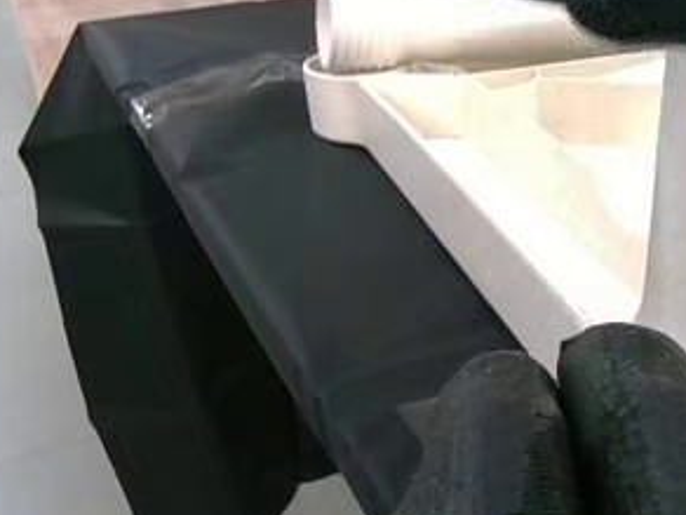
What's the camera depth reading for the point at (x=184, y=142) (millimetres)?
Approximately 526 mm.
How much distance separates the camera from the point at (x=485, y=497) (millimetres)?
Approximately 69 mm.
How far is the point at (x=45, y=177) away from the point at (x=508, y=205) (millimetres)?
Approximately 554 mm.
Need depth of the point at (x=471, y=31) from the camera. [millimetres]
Approximately 485 mm.
Which is the closer of the two, the point at (x=81, y=69) or the point at (x=649, y=10)?
The point at (x=649, y=10).
How far from the camera would you say the point at (x=45, y=177) is (millimetres)?
Approximately 810 mm.
What depth does the camera see the point at (x=508, y=205) at (millimetres)?
Approximately 341 mm.
